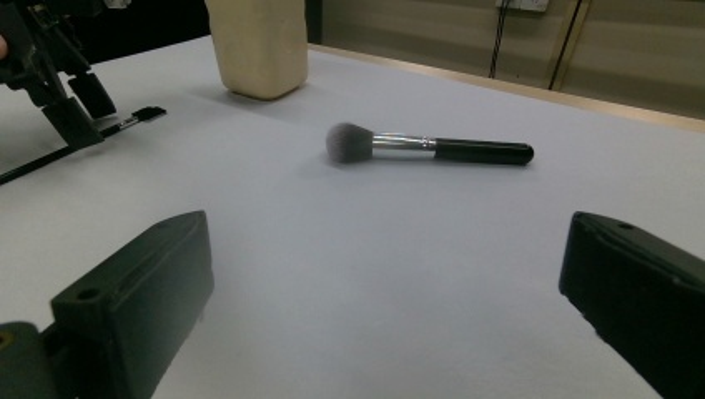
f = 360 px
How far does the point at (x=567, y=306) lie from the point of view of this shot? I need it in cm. I'd say 18.2 centimetres.
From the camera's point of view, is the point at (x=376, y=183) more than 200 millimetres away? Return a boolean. true
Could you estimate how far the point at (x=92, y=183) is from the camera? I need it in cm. That's 27.1 centimetres.
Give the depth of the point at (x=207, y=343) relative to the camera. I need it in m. The camera is 0.168 metres from the point at (x=207, y=343).
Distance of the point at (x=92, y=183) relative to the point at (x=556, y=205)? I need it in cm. Around 33.8 centimetres.
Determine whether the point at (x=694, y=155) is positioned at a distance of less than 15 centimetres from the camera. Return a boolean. false
